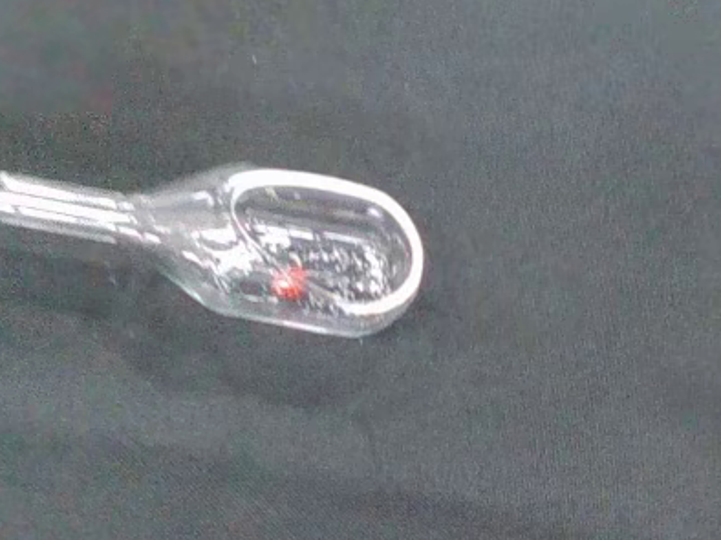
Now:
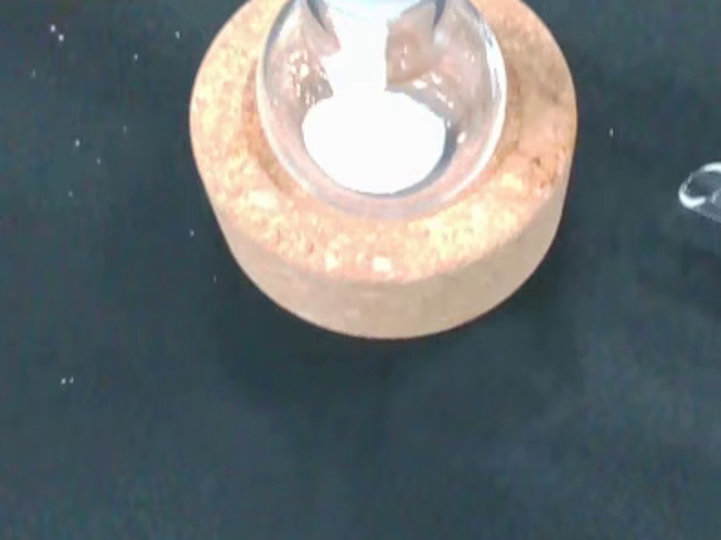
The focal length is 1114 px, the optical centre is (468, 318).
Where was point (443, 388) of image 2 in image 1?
out of view
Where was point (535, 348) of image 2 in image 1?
out of view
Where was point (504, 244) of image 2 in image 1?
out of view
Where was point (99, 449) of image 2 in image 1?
out of view
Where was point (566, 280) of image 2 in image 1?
out of view
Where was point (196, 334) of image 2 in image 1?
out of view
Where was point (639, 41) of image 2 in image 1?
out of view
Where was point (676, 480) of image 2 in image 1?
[7, 457]
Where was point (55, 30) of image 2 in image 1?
out of view
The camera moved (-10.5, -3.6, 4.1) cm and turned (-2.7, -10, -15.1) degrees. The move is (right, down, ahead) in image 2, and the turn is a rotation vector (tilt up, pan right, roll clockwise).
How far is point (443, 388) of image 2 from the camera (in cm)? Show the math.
Match in image 1: out of view, so can't triangulate
Depth ≈ 23.7 cm
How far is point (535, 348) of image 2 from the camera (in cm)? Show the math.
Match in image 1: out of view, so can't triangulate
Depth ≈ 24.1 cm
